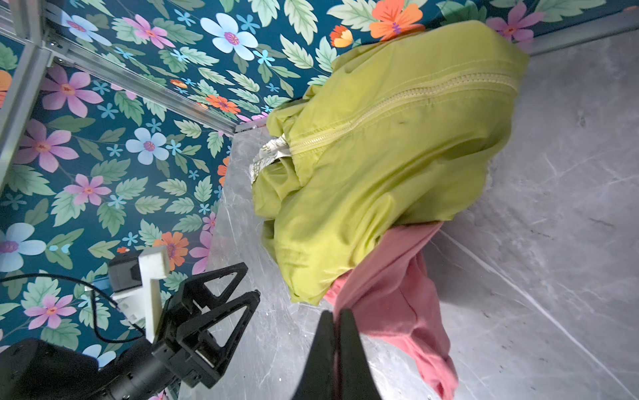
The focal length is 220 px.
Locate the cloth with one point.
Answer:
(391, 284)

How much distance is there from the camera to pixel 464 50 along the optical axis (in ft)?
0.650

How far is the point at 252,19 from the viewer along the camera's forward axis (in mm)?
334

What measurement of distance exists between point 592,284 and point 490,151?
0.474ft

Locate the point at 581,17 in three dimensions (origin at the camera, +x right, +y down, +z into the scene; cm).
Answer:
(27.5, -18.4, 24.8)

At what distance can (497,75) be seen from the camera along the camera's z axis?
0.626 feet

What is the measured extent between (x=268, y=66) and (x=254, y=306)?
389 millimetres

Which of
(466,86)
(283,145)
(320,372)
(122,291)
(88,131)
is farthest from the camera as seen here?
(88,131)

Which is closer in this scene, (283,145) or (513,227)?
(513,227)

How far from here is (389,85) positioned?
9.54 inches

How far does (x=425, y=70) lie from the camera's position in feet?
0.713

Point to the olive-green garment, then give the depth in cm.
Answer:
(381, 155), 23.8 cm

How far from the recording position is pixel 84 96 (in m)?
0.499

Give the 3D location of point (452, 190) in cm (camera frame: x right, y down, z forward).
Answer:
(11.4, -0.3, 21.7)

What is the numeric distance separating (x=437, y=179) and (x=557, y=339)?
179 millimetres

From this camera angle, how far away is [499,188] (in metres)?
0.258

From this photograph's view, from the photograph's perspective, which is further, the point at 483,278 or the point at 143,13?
the point at 143,13

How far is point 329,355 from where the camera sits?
2.72 inches

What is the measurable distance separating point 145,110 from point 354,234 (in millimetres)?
668
